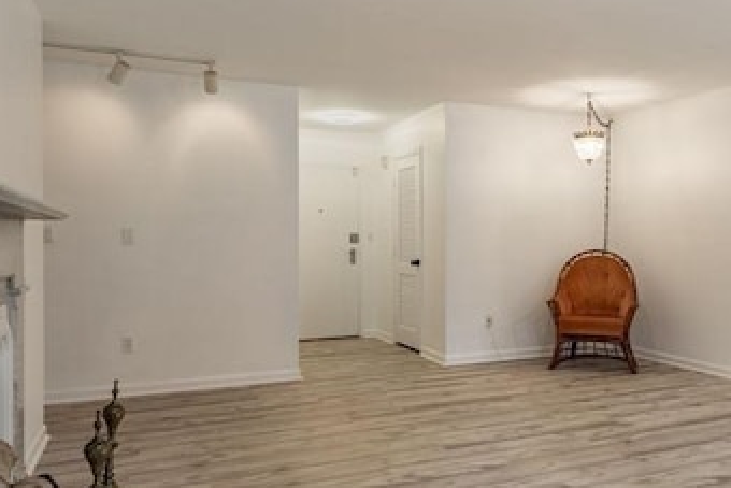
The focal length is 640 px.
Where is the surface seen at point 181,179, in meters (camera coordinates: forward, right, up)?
(5.17, -1.37, 0.50)

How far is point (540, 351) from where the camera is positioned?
620 cm

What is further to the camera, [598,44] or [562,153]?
[562,153]

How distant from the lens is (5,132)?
302 centimetres

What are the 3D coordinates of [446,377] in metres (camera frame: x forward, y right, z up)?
(5.39, 0.71, -1.14)

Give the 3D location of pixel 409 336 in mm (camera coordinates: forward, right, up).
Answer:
(6868, 510, -999)

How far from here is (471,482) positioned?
9.86 ft

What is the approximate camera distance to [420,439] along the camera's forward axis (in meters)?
3.71

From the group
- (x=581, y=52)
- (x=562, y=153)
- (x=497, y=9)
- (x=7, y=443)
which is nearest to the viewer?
(x=7, y=443)

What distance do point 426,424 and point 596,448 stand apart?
1.08 m

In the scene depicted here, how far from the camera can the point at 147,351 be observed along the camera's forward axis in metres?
5.08

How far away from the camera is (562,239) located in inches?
248

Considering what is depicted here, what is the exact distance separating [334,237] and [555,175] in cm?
283

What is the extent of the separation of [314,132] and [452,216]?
243cm

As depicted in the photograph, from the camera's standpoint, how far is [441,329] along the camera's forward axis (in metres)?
6.00

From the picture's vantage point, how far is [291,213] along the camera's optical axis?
17.8ft

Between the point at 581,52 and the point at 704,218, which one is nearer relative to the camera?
the point at 581,52

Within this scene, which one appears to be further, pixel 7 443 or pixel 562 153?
pixel 562 153

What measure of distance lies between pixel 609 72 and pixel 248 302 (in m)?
3.38

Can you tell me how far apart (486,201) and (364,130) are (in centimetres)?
214

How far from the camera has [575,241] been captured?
633cm

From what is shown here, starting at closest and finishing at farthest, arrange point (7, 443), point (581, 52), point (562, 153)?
point (7, 443), point (581, 52), point (562, 153)

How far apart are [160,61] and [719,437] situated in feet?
14.6
